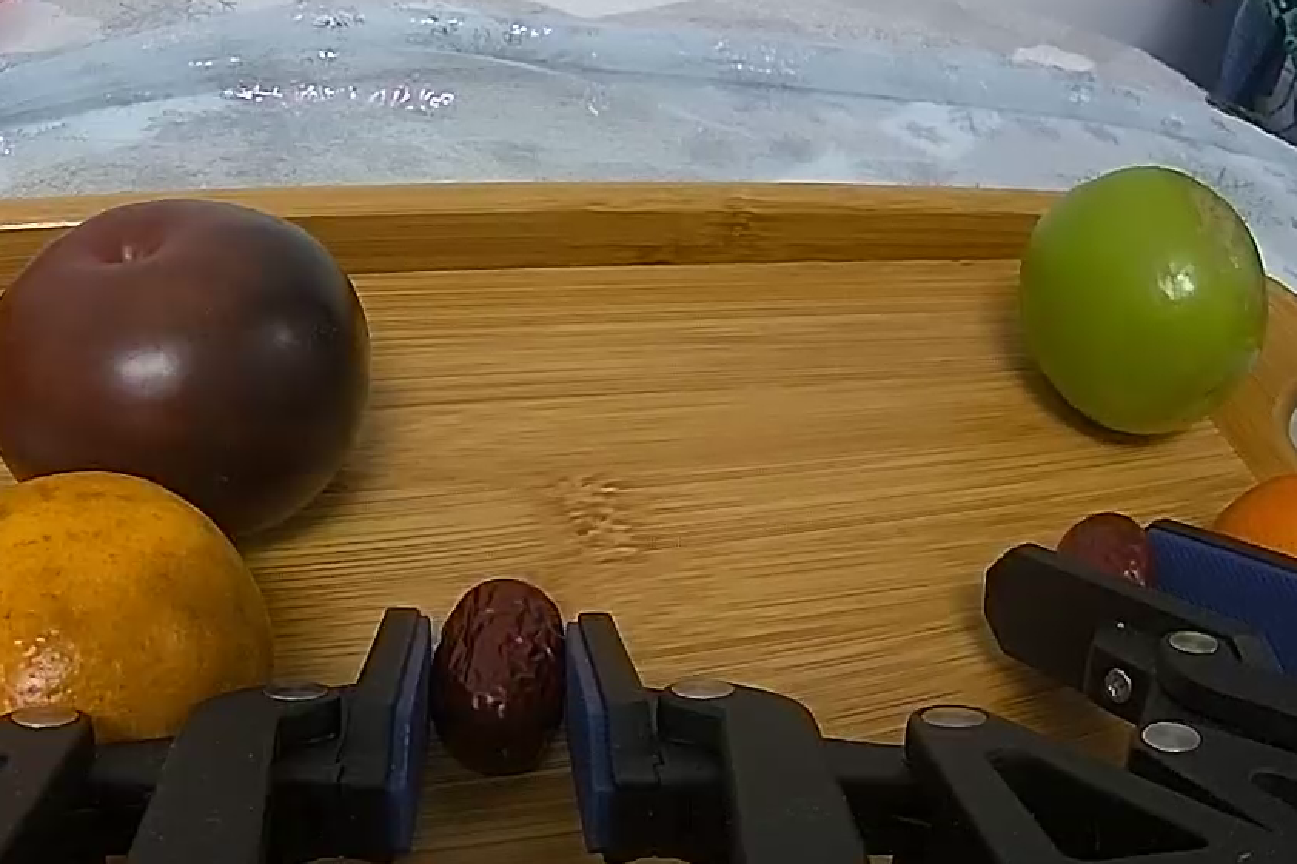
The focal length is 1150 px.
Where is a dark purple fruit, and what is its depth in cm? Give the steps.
Pixel: (504, 652)
Edges: (496, 579), (496, 773)
Span in the image = 773 - 579 = 194 px
Real span ≈ 2.7 cm
Depth = focal length × real span / span in the image = 1150 × 2.7 / 194 = 16.0 cm
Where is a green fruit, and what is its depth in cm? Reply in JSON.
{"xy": [1145, 298], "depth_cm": 21.0}
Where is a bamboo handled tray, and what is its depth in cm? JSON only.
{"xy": [760, 422], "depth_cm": 22.9}
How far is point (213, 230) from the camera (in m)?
0.180
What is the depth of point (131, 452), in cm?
16.5
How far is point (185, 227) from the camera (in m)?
0.180
